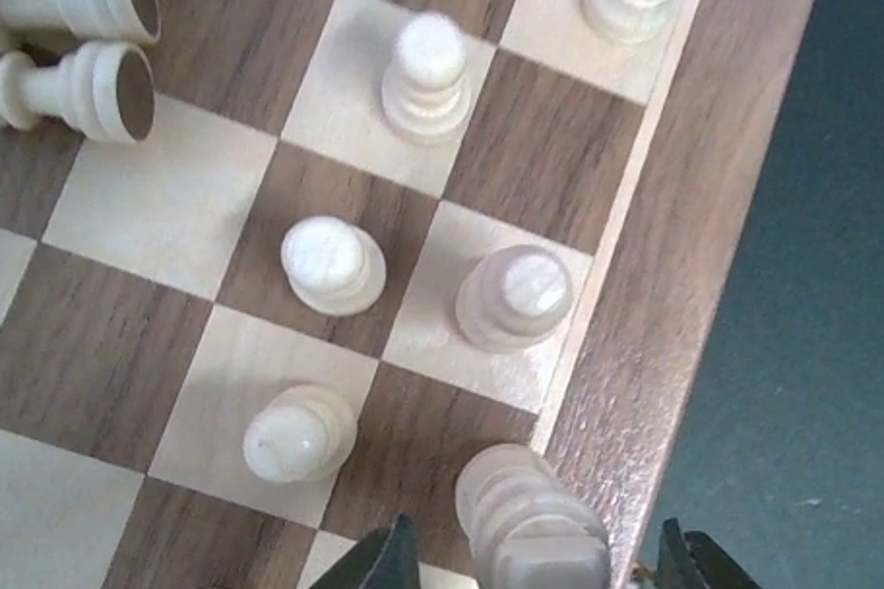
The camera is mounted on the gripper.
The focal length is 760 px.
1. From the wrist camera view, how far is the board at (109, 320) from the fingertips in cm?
Something like 8.4 centimetres.
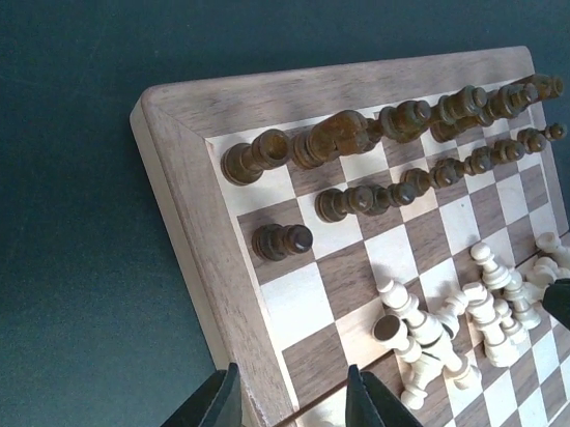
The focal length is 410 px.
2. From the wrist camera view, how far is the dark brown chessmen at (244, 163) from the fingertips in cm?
Something like 8.9 centimetres.
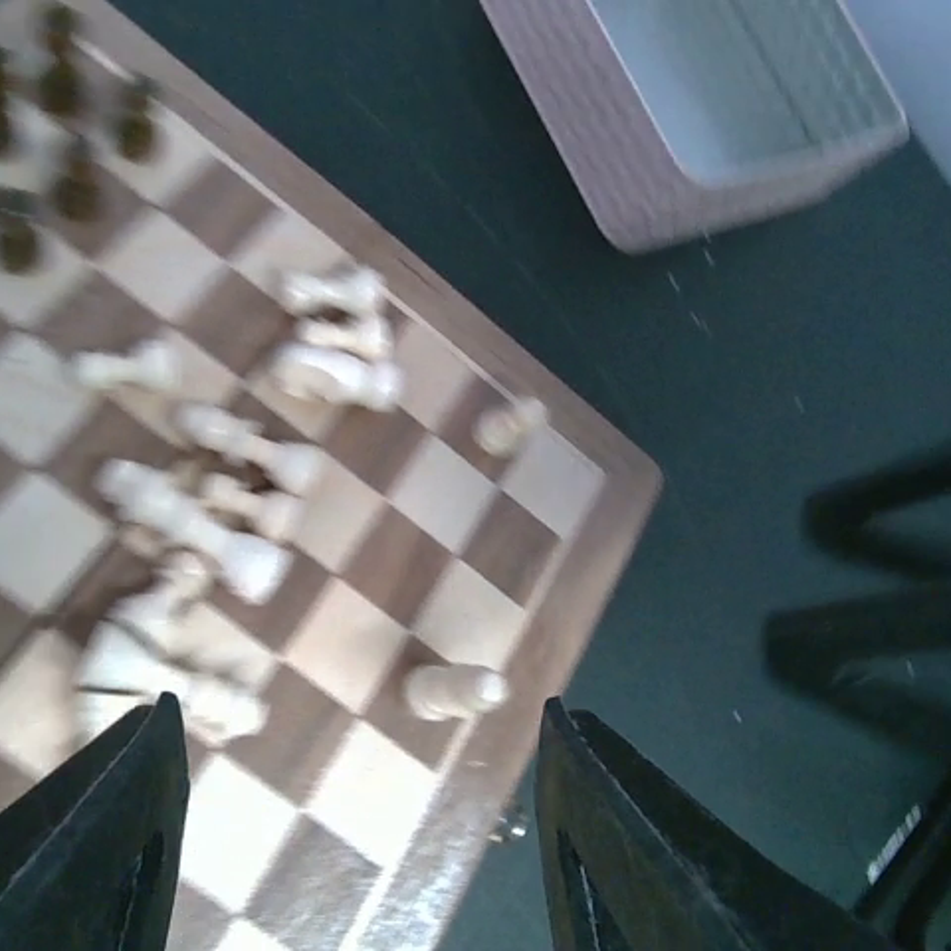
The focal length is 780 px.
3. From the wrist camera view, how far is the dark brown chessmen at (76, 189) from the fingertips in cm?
Something like 19.9 centimetres.
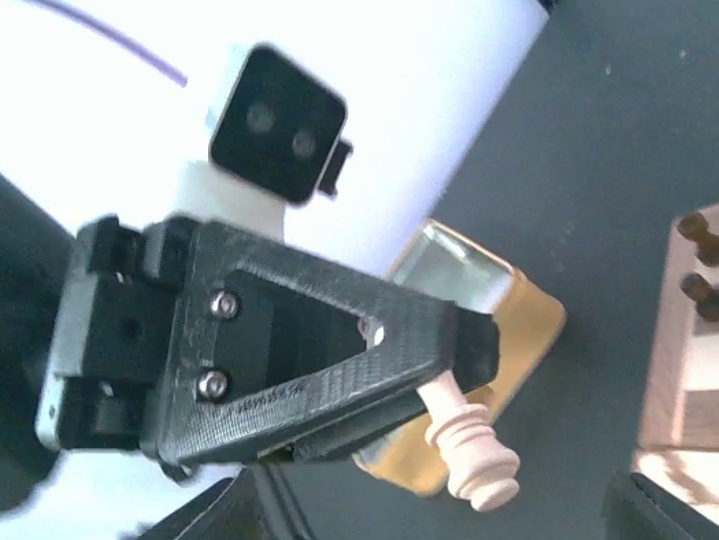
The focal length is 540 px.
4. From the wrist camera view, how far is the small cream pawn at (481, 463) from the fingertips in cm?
Something like 2.1 centimetres.
